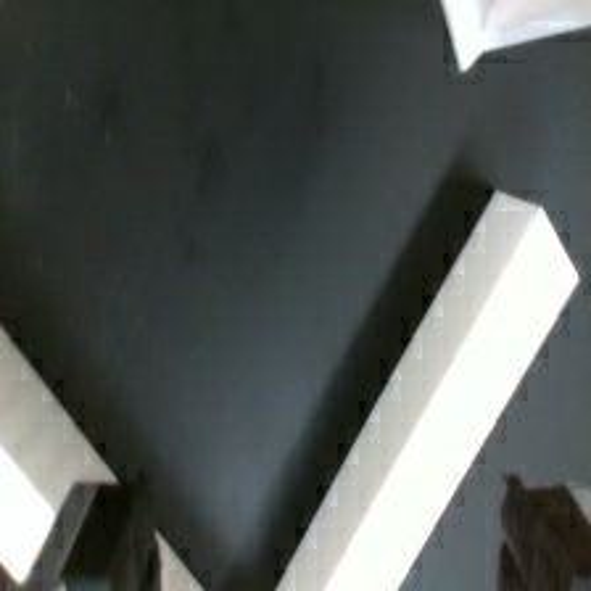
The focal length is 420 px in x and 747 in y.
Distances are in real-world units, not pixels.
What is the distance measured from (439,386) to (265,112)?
3.31 inches

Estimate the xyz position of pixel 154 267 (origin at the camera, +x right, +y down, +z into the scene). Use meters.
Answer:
(-0.056, -0.005, 0.162)

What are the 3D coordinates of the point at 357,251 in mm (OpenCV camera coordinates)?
(23, -9, 166)

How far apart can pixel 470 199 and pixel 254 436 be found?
0.103 m

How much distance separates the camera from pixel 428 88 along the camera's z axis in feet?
0.523

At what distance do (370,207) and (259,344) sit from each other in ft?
0.177

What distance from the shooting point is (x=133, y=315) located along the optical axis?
0.536 ft

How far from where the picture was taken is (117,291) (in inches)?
6.38

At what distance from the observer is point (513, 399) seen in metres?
0.179

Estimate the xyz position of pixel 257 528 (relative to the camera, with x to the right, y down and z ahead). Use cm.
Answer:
(-1.8, 5.7, 17.9)

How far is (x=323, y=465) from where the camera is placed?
0.177 meters

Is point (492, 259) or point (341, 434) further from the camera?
point (341, 434)

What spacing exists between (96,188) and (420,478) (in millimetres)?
133

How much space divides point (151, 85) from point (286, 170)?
0.171 ft

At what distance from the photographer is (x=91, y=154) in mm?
155

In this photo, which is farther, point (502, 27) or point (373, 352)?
point (373, 352)

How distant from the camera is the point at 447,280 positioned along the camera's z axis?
0.168 m

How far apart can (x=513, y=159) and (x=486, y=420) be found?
61 mm

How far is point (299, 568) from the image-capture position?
174mm

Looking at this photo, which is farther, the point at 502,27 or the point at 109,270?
the point at 109,270

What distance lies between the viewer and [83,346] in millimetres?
164
